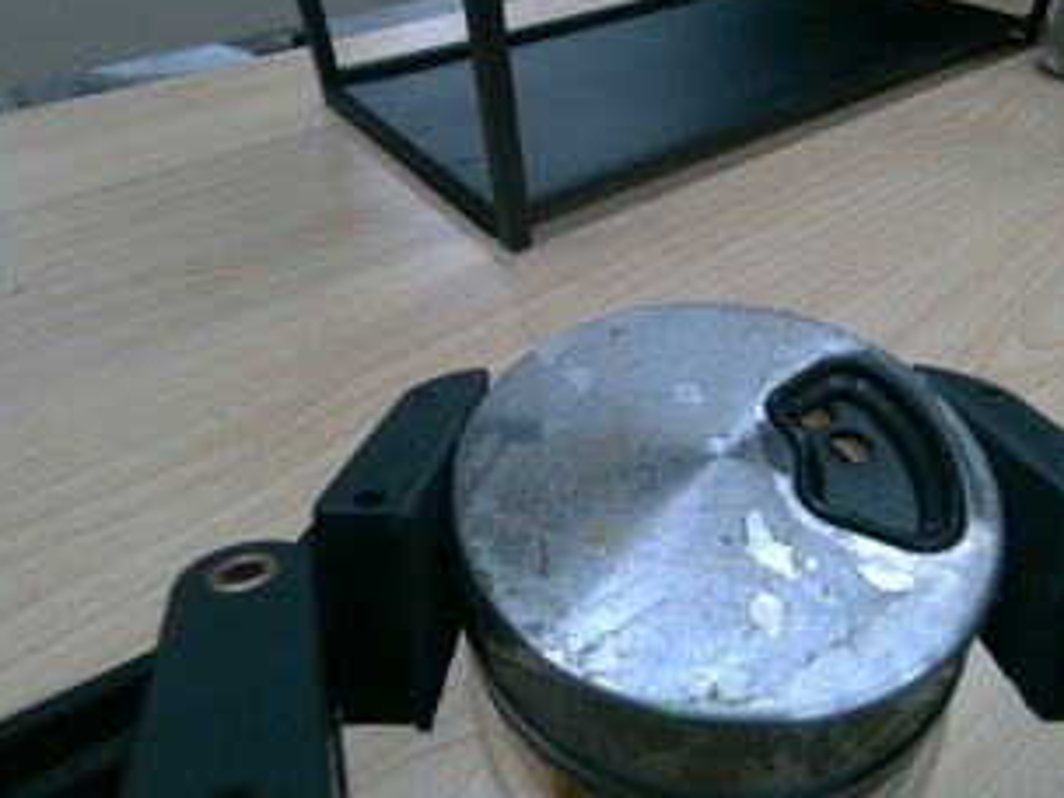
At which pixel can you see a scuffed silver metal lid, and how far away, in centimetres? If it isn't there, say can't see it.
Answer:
(719,498), 8 cm
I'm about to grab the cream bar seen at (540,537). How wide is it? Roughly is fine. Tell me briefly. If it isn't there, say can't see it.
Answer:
can't see it
